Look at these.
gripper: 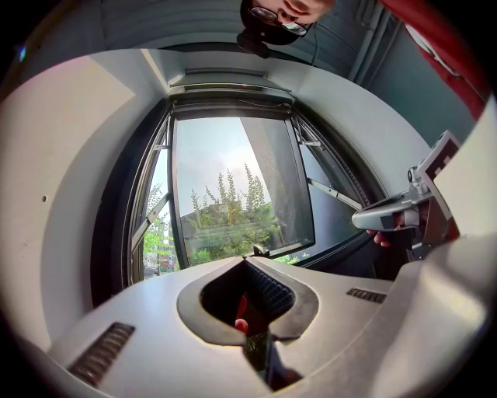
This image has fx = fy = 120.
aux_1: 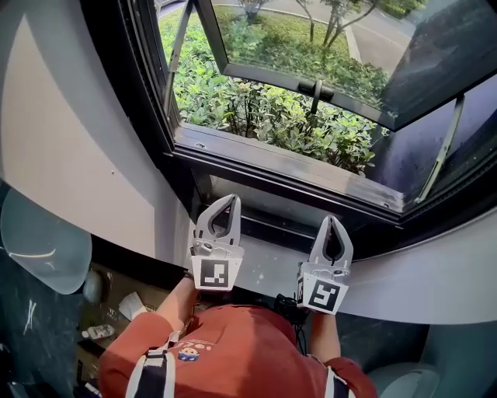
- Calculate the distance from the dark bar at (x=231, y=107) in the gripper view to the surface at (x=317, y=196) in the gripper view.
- 26.1 inches
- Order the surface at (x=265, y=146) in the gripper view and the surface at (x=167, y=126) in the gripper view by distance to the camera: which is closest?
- the surface at (x=167, y=126) in the gripper view
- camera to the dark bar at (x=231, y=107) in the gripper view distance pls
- 20.6 inches
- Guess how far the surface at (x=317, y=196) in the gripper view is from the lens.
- 22.4 inches
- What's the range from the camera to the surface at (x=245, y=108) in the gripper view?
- 21.5 inches
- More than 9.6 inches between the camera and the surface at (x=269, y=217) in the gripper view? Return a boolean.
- true
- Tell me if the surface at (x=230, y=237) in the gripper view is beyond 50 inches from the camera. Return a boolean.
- false
